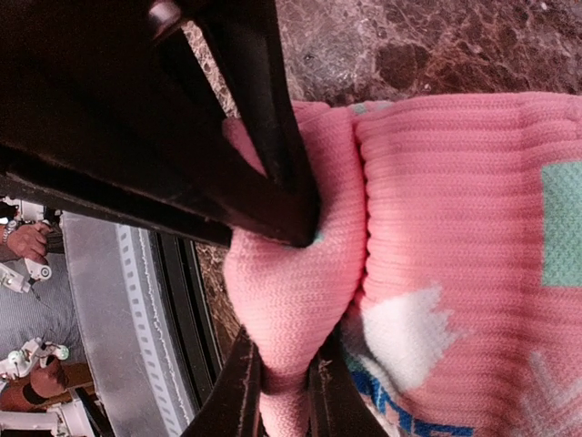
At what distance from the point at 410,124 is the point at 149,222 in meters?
0.062

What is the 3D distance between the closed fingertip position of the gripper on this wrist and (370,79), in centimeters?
8.0

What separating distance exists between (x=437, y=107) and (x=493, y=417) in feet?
0.234

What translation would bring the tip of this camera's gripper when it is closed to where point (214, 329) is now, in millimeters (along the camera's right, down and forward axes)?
(-38, 29, 78)

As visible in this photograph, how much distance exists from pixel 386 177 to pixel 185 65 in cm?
6.0

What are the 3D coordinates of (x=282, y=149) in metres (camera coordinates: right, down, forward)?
(0.000, -0.016, 0.069)

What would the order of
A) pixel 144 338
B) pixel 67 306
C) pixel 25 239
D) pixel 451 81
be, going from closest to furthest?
pixel 451 81
pixel 144 338
pixel 25 239
pixel 67 306

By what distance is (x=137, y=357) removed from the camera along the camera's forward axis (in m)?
0.248

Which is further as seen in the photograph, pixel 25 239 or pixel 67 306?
pixel 67 306

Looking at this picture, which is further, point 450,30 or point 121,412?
point 121,412

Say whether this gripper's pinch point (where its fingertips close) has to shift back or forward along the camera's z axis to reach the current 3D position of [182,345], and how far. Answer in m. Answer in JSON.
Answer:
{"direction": "forward", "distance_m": 0.110}

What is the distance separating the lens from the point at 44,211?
0.678 m

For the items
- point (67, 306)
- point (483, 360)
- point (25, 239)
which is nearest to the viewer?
point (483, 360)

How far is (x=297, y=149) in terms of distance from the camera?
2.83 inches

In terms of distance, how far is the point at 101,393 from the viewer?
0.458 m

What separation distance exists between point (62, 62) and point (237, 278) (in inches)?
2.35

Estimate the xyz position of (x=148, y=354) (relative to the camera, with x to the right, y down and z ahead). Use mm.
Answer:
(-110, 112, 226)

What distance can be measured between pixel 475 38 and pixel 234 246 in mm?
88

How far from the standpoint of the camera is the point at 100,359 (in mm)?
392

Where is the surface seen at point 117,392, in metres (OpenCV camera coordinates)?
(-0.227, 0.240, 0.345)

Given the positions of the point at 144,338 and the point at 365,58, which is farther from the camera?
the point at 144,338

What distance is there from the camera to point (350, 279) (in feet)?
0.239

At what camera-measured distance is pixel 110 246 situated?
0.886 feet

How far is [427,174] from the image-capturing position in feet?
0.208

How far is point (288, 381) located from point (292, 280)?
2.4 centimetres

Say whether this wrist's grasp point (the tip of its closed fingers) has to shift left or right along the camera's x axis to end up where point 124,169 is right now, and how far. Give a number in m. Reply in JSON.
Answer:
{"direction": "left", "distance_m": 0.021}

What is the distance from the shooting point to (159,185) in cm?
4.1
